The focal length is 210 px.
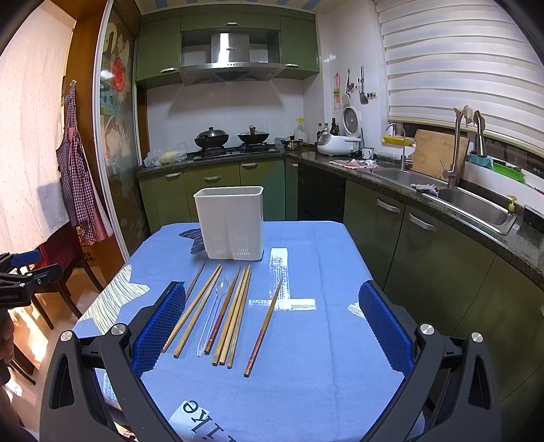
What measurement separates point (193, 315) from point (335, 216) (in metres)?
1.047

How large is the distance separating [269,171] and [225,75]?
1073 millimetres

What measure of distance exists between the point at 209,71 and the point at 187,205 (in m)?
1.243

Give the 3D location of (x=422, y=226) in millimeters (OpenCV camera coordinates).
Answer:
(522, 17, 608)

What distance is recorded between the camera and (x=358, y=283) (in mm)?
394

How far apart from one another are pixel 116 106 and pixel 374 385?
186.5 cm

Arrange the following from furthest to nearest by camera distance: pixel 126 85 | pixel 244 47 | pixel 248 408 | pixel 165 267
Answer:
pixel 244 47
pixel 126 85
pixel 165 267
pixel 248 408

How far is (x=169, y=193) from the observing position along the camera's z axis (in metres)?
1.662

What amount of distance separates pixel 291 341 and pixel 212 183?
1635mm

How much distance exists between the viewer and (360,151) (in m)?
1.553

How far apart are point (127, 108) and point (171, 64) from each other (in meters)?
0.551

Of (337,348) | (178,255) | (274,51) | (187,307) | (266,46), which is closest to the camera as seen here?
(337,348)

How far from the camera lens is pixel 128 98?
4.251ft

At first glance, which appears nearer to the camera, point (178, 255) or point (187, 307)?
point (187, 307)

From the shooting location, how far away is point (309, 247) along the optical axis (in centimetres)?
53.1

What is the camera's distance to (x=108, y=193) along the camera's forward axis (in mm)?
993

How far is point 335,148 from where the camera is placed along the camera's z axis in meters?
1.503

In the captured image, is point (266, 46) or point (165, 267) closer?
point (165, 267)

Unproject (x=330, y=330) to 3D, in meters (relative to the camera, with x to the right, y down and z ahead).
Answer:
(0.093, 0.173, 0.297)

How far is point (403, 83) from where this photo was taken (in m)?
1.085

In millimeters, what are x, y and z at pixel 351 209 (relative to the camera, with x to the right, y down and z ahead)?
(414, -62, 1056)

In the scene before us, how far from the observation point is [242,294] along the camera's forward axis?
0.382 meters

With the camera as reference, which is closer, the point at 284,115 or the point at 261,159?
the point at 261,159
